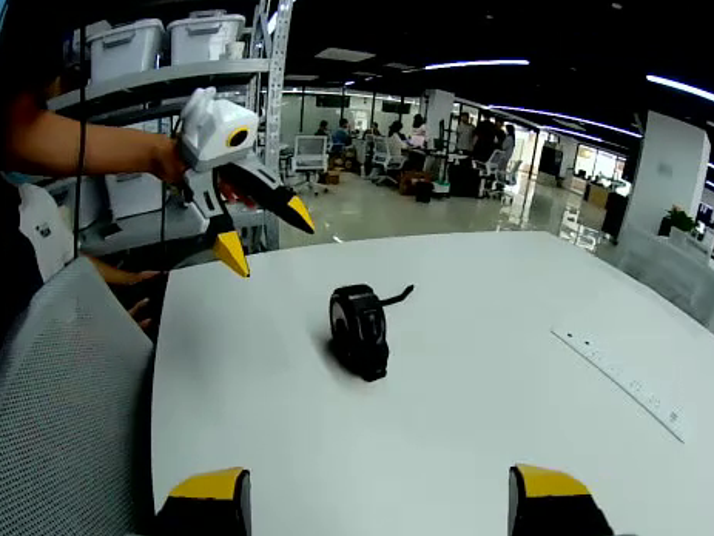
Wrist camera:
Q: Find the depth of the spot at 269,285.
A: 54.6 cm
Q: Which is closer to where the photo was taken from, the spot at 400,202 or the spot at 497,390?
A: The spot at 497,390
Q: What margin of depth does the spot at 312,176 have over the spot at 534,284?
A: 413.4 cm
Q: How far back from the lens is the spot at 309,393?
A: 32.9 cm
